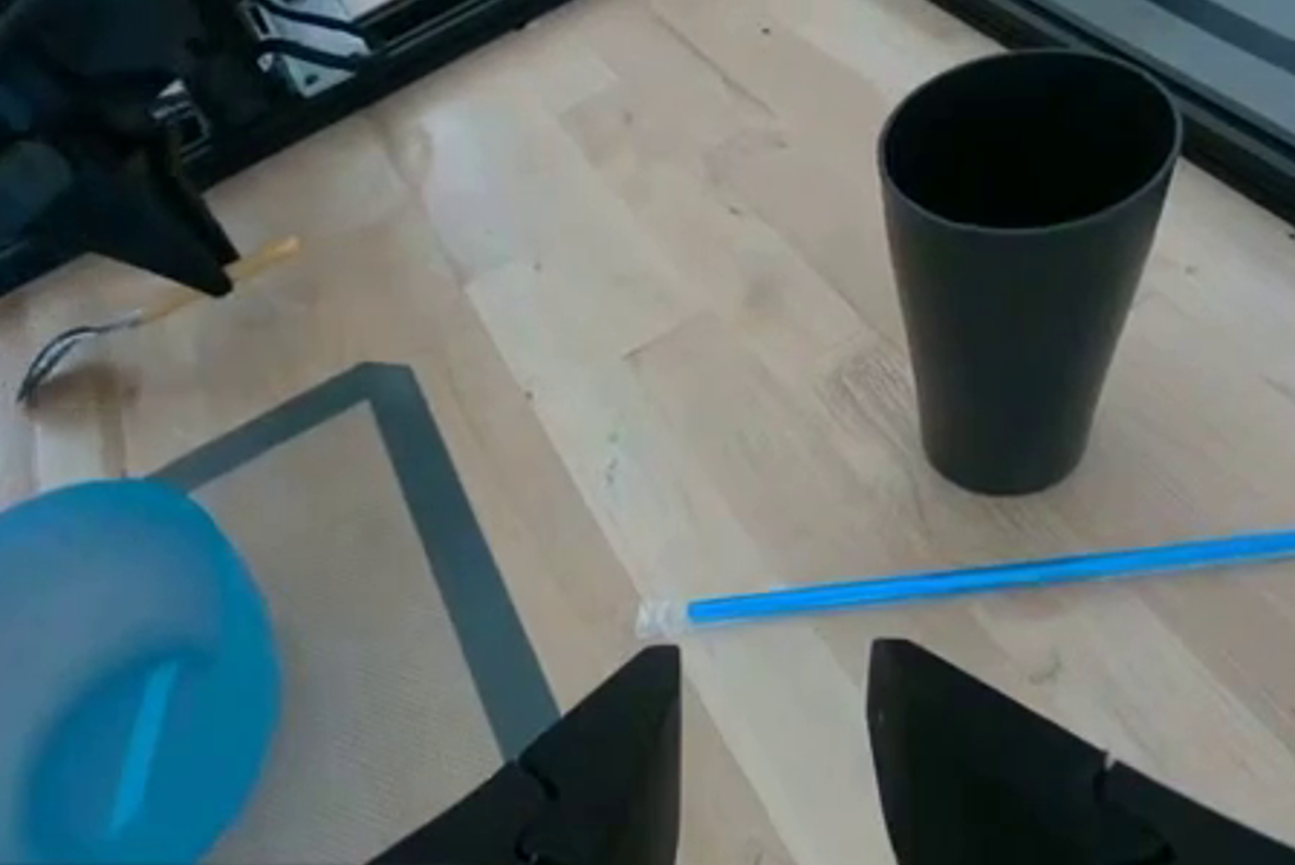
[INFO] est. length of the black cup at (1021,253): 14 centimetres
[INFO] the black cup at (1021,253) width across: 7 centimetres
[INFO] depth at the blue straw at (1096,571): 31 centimetres
[INFO] the black cup at (1021,253) depth value: 23 centimetres
[INFO] dist the black cup at (1021,253) to the blue straw at (1096,571): 13 centimetres
